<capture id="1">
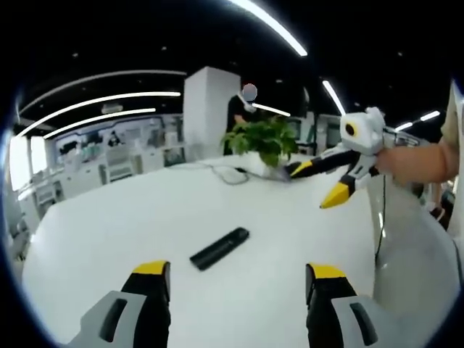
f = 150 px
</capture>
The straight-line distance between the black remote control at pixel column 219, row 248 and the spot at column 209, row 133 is 296.4 cm.
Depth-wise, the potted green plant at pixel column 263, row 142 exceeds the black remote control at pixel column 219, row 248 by 37.0 cm.
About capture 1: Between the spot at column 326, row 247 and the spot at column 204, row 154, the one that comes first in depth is the spot at column 326, row 247.
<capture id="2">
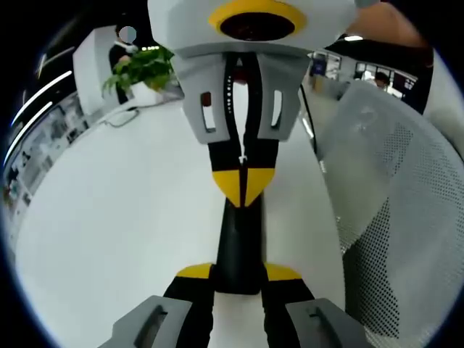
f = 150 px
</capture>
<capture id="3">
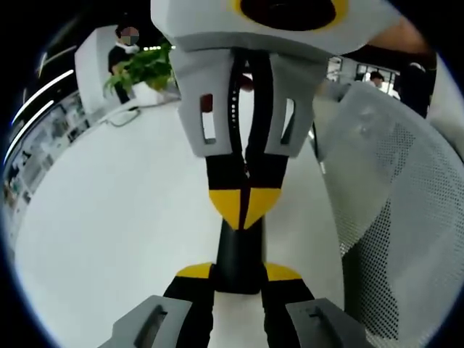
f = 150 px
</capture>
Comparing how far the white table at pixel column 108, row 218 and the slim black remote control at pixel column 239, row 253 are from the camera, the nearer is the slim black remote control.
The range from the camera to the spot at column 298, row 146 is 9.2 cm.
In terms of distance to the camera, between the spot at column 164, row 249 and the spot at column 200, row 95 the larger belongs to the spot at column 164, row 249.
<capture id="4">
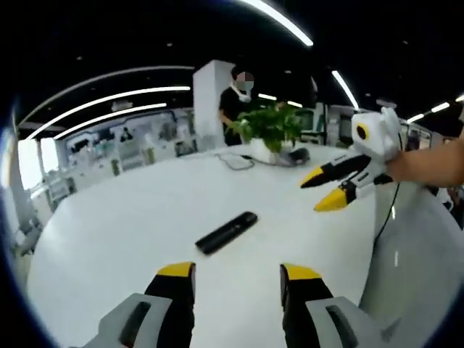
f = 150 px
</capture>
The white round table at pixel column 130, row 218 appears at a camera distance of 35.8 cm.
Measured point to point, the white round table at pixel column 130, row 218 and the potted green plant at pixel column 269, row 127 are 65.7 cm apart.
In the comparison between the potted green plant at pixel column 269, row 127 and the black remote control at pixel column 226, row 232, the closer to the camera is the black remote control.
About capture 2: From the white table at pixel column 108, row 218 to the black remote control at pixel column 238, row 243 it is 18.6 cm.
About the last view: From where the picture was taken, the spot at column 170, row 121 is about 366.9 cm away.
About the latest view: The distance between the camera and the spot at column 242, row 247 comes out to 27.5 cm.
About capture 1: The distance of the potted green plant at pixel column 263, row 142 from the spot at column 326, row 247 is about 51.6 cm.
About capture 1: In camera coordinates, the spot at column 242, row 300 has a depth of 19.3 cm.
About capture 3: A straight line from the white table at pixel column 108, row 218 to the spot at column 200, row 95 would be 20.6 cm long.
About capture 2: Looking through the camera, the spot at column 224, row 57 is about 6.7 cm away.
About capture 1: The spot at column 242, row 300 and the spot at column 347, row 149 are 32.3 cm apart.
